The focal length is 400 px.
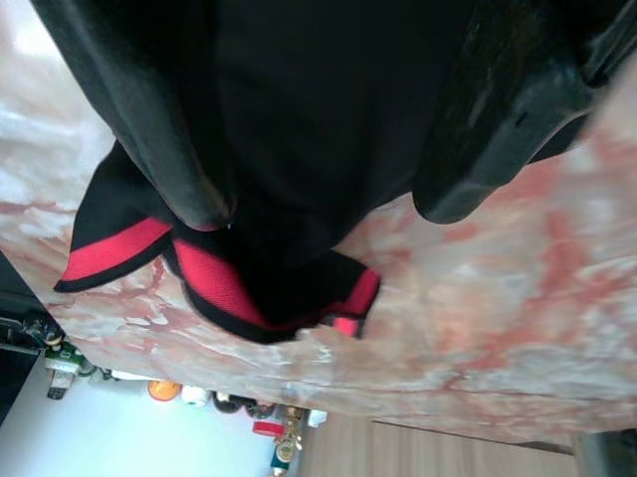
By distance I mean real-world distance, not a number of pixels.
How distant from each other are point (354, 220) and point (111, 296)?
267 mm

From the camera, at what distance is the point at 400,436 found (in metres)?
0.946

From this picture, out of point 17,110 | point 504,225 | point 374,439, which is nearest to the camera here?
point 17,110

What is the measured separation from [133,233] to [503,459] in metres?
1.114

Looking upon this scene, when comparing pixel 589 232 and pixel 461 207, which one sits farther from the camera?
pixel 589 232

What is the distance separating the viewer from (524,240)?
23.7 centimetres

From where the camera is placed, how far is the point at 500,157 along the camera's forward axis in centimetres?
6.6

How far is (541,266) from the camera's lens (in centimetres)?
25.9

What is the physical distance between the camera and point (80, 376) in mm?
1371

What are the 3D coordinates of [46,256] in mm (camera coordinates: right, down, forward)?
(-202, 11, 296)

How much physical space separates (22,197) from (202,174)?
8.17 inches

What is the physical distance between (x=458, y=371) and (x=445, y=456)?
2.066ft

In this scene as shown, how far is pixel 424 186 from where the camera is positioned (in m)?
0.093

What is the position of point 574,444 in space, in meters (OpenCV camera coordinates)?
(0.700, 0.551, 1.076)

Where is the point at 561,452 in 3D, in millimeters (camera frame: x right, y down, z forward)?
(655, 564, 1060)

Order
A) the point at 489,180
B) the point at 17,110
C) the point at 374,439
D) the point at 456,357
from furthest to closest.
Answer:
the point at 374,439
the point at 456,357
the point at 17,110
the point at 489,180

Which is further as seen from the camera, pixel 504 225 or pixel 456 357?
pixel 456 357

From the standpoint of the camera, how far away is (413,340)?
391 mm

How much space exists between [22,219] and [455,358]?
39.6cm

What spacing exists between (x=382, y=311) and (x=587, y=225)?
164mm

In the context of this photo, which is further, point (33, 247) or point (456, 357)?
point (456, 357)

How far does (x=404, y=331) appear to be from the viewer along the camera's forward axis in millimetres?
372

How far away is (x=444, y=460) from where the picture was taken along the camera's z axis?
3.103ft
